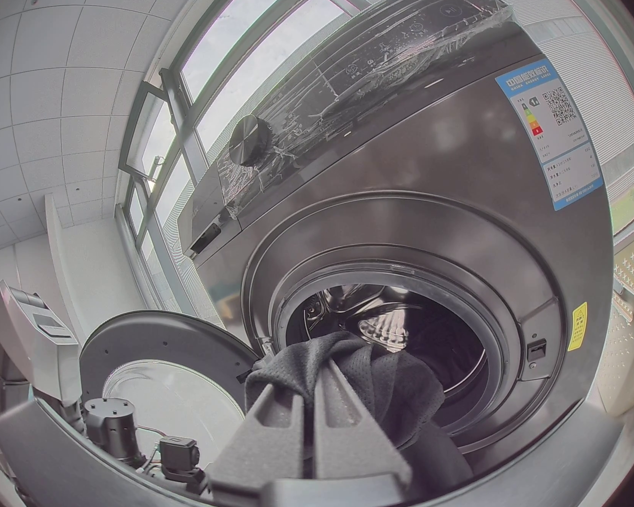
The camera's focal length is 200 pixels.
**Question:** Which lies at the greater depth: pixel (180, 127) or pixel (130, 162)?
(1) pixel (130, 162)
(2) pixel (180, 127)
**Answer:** (1)

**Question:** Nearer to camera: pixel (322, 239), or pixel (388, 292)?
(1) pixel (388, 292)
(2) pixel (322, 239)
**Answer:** (2)

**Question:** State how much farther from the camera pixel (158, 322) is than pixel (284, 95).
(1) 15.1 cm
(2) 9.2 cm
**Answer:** (2)

